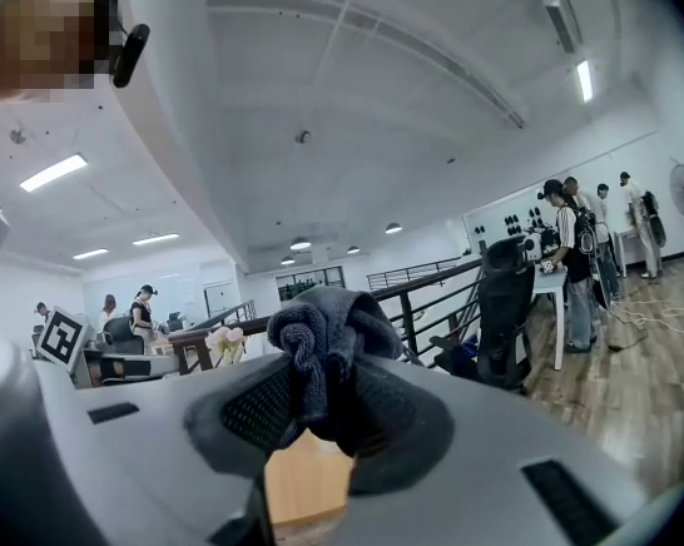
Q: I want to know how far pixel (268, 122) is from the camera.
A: 2.11 metres.
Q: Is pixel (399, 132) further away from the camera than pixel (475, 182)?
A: No.
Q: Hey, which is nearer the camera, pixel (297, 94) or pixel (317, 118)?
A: Pixel (297, 94).
